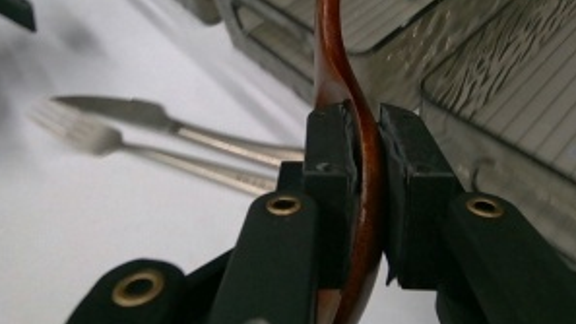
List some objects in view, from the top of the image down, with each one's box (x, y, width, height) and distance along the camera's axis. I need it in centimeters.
silver knife: [52, 95, 252, 72], 29.2 cm
silver fork: [29, 103, 248, 93], 28.8 cm

